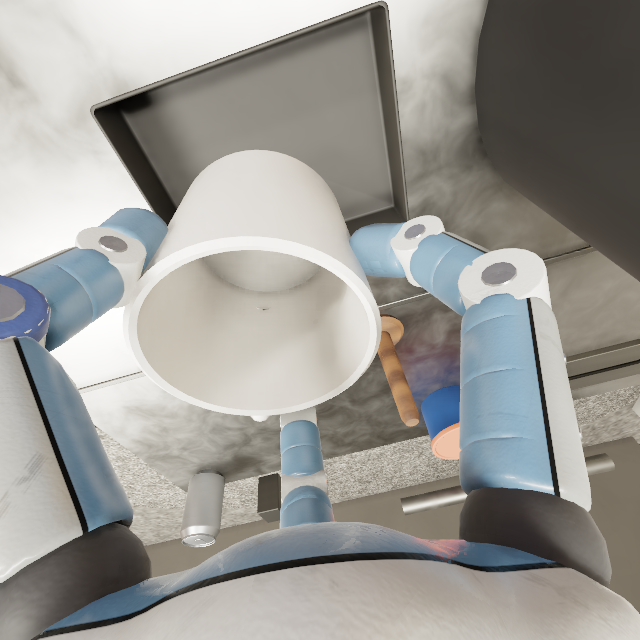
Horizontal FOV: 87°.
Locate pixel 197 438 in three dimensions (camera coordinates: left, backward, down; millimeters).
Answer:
(239, -655, 232)

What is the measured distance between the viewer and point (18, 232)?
365mm

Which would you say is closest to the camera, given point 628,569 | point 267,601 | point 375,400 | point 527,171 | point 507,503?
point 267,601

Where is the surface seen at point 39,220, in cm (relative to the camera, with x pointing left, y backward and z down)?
(30.1, -35.9, -10.7)

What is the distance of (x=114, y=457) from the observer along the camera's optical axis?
2000 millimetres

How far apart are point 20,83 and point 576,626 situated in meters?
0.442

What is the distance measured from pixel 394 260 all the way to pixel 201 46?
0.301 metres

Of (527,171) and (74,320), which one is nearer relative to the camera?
(74,320)

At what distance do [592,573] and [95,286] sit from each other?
0.102 m

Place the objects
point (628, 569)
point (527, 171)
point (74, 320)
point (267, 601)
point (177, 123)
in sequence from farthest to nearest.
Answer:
point (628, 569)
point (177, 123)
point (527, 171)
point (74, 320)
point (267, 601)

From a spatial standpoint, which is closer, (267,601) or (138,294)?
(267,601)

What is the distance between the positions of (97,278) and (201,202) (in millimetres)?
46

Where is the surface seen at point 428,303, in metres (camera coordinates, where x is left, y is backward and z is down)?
(-0.160, -0.494, -0.024)

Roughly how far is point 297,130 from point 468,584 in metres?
0.365

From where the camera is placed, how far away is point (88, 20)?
265 millimetres

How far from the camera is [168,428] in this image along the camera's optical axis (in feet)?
2.048

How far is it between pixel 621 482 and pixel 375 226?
3.317 meters

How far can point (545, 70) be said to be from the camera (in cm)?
22.0

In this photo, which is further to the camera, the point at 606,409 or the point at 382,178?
the point at 606,409

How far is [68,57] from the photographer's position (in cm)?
27.8

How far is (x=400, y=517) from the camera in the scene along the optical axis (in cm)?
258.3

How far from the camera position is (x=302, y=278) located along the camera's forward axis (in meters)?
0.196

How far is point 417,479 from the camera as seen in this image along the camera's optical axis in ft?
8.723
